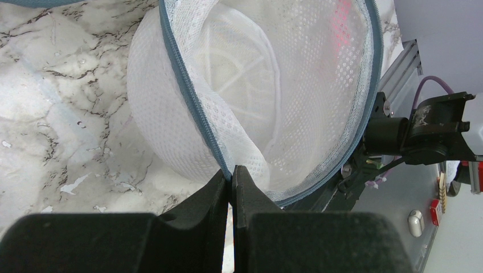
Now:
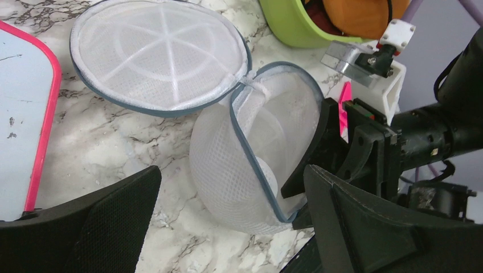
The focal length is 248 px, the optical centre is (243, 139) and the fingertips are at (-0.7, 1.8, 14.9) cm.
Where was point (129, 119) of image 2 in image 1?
[37, 41]
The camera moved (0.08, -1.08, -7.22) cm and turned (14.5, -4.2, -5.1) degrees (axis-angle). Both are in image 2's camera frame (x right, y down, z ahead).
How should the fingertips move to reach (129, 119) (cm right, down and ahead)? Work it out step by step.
Same point in image 1: (37, 41)
Lens distortion: small
Corrected for the turn = (37, 41) rotated by (-14.5, 4.2, 5.1) degrees = (84, 97)
Disparity in x = 84 − 129 = -45 px
Pixels from centre = 84 − 243 = -159 px
Depth = (focal length × move right − pixels from centre × move ahead) / disparity = (248 × 0.08 − (-159) × (-7.22)) / (-45) = (19.84 − 1147.98) / (-45) = -1128.14 / (-45) = 25.1 cm
Right of the camera ≈ -11.7 cm
Down from the camera ≈ -2.1 cm
From the fingertips = (right, down, depth) − fingertips = (-11.7, -2.1, 25.1) − (-0.7, 1.8, 14.9) = (-11.0, -3.9, 10.2) cm
Between the fingers? no
